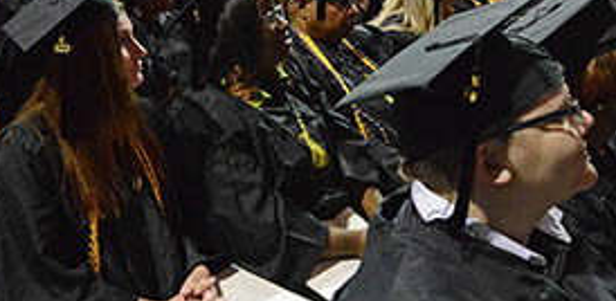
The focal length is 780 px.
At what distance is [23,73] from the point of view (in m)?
2.45

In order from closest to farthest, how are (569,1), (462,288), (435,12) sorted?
(462,288), (569,1), (435,12)

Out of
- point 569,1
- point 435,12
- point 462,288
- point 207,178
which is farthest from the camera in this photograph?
point 435,12

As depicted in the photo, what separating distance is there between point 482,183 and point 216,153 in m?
1.28

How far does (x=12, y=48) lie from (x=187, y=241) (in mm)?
921

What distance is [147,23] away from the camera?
530cm

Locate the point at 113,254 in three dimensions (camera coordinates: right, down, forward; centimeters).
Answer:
(-57, 30, 226)

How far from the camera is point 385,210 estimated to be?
1.76m

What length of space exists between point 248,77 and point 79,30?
2.80 feet

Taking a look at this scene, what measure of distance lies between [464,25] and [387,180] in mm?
1926

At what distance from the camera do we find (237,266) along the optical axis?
8.50 ft

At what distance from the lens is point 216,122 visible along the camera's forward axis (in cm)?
260

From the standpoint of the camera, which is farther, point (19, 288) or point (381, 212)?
point (19, 288)

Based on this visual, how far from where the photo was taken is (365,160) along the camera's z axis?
3388 mm

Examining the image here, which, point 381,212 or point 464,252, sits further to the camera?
point 381,212

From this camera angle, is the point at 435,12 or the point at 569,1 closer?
the point at 569,1

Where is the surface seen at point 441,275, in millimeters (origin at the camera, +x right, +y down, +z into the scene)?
(223, 210, 1395)

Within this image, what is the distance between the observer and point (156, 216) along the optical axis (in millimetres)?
2342

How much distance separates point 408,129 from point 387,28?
3381 mm

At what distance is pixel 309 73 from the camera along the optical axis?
140 inches

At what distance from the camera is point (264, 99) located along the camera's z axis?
119 inches

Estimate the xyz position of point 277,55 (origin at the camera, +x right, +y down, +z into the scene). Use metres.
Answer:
(-0.12, -0.36, 2.95)

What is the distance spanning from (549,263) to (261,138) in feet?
4.10
